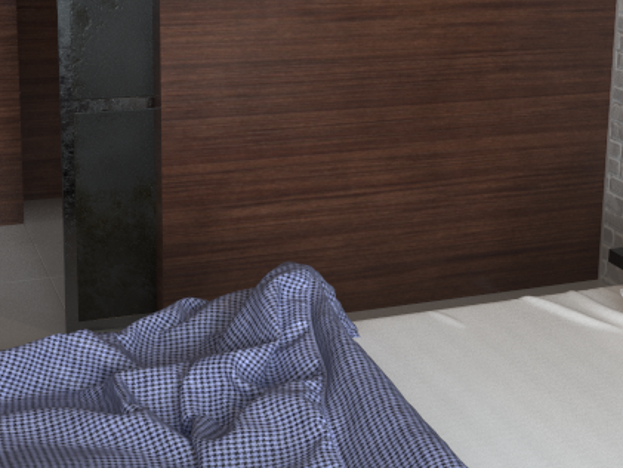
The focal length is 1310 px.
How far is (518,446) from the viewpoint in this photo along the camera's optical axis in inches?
94.5

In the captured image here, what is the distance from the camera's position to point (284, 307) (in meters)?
2.50

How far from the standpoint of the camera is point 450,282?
4285mm

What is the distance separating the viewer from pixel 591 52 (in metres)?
4.20

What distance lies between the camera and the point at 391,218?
414 centimetres

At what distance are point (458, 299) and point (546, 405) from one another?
1739 millimetres

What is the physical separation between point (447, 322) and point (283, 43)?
1.23 metres

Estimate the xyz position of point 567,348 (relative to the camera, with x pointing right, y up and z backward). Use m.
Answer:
(0.55, -0.25, -2.82)

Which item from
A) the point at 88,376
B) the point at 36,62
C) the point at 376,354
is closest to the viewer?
the point at 88,376

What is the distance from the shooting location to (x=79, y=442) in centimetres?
226

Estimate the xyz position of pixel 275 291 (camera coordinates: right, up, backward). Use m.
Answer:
(-0.06, -0.10, -2.48)

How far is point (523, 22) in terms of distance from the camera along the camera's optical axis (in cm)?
409

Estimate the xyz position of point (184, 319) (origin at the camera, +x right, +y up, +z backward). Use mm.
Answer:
(-254, -169, -2696)

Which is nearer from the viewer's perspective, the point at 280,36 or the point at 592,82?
the point at 280,36

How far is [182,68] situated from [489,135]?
103cm

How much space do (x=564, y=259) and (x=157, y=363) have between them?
216 cm

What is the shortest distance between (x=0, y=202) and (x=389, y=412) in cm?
314

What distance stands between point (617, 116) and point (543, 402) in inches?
75.2

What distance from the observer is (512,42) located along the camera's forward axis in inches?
161

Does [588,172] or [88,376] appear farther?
[588,172]

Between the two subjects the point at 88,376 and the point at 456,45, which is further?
the point at 456,45

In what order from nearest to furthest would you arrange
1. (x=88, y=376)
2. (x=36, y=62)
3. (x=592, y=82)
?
(x=88, y=376)
(x=592, y=82)
(x=36, y=62)

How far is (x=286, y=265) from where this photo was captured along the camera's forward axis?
2.57 m
